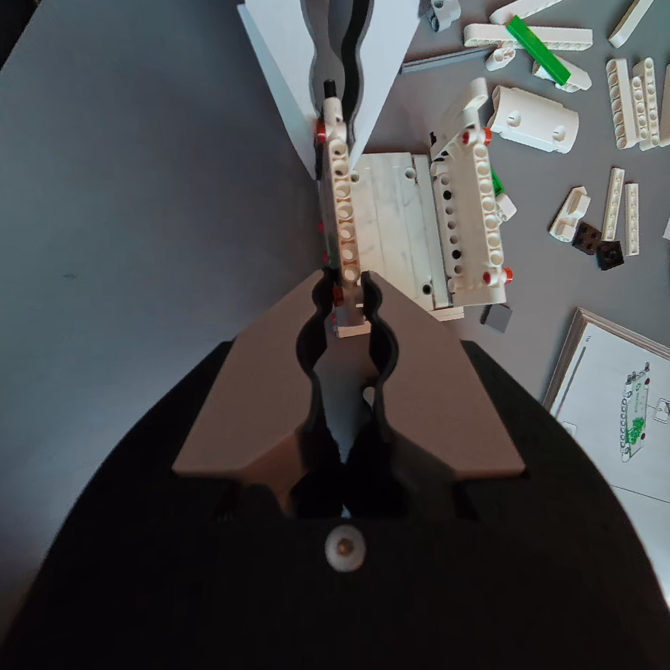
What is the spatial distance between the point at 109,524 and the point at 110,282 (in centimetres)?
14.3

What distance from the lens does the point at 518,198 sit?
205 mm

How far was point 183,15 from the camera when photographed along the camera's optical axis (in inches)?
6.27

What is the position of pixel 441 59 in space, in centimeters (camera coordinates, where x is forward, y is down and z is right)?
(18.0, -15.5, 6.0)

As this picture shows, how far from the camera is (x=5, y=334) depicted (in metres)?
0.166

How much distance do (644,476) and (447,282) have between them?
213mm

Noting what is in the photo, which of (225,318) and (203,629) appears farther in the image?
(225,318)

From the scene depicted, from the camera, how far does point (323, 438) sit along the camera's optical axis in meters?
0.201

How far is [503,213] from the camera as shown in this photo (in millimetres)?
198

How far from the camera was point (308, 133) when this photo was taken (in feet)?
0.449

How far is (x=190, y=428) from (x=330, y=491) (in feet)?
0.499

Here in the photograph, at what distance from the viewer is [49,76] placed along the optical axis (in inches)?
6.07

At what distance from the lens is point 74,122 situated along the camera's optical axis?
15.8 centimetres

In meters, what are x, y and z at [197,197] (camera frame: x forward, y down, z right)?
(0.173, -0.070, -0.069)

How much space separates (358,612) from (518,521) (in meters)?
0.029

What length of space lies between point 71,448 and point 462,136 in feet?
0.782

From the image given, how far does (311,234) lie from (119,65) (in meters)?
0.117

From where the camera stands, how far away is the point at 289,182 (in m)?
0.179

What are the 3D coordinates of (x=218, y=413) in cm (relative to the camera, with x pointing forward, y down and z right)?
(7.7, 1.6, -2.5)

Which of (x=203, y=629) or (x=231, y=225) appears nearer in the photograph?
(x=203, y=629)
